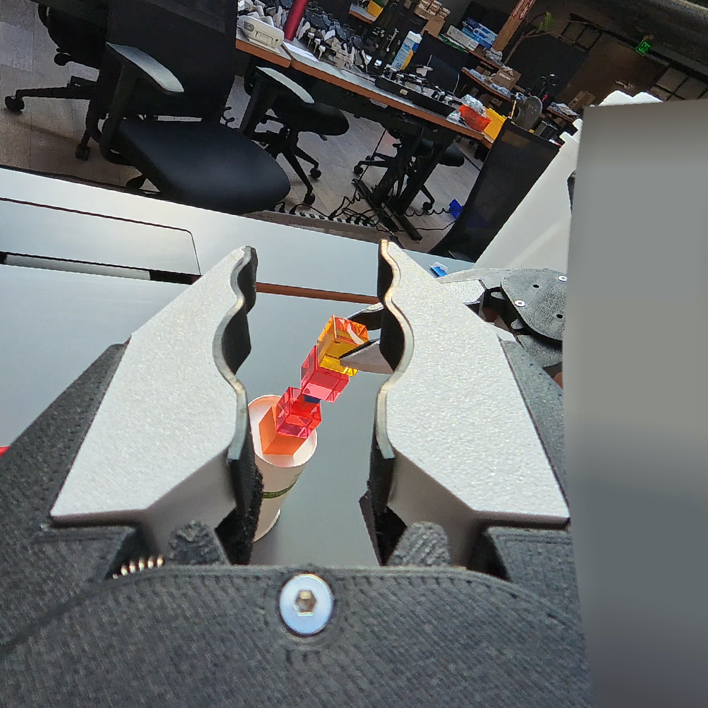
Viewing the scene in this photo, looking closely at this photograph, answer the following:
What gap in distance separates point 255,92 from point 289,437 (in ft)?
5.091

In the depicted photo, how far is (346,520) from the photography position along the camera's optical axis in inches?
18.29

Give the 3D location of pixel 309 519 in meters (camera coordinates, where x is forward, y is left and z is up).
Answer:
(0.445, 0.044, -0.148)

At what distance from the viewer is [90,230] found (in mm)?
522

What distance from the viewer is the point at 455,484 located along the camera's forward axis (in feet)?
0.233

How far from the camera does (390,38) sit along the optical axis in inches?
77.38

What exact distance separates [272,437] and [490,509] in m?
0.277

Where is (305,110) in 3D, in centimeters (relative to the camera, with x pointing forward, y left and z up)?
(215.5, 25.5, 126.5)

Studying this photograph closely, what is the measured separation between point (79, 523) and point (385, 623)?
0.043m

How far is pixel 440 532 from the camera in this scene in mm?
65

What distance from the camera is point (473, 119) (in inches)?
90.10

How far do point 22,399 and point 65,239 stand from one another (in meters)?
0.221

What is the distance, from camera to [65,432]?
7.4 centimetres

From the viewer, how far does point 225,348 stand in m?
0.094

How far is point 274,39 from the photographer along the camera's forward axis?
4.979 feet

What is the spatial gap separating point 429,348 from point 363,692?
5.8cm

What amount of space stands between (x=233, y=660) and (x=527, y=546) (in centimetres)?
3.9

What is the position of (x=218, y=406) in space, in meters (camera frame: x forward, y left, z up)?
(0.080, 0.024, -0.008)
